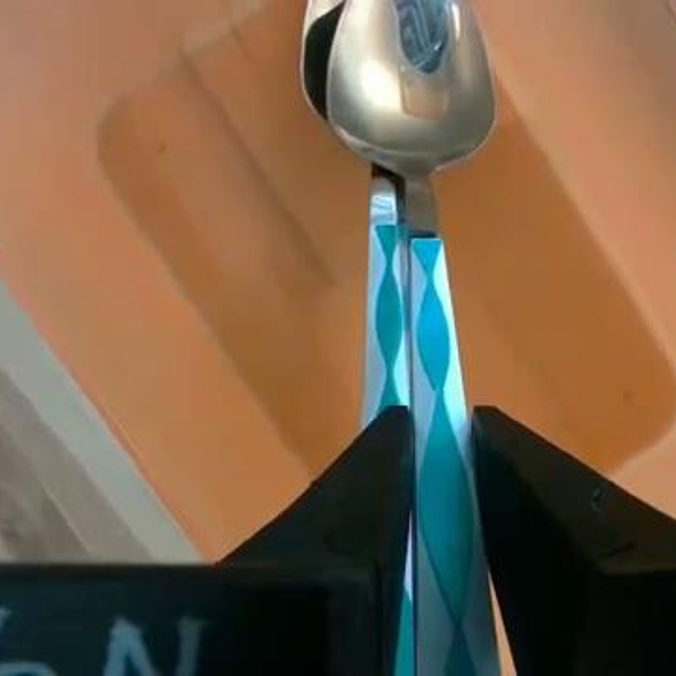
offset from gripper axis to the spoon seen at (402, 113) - left by 1 centimetre, up by 5 centimetres
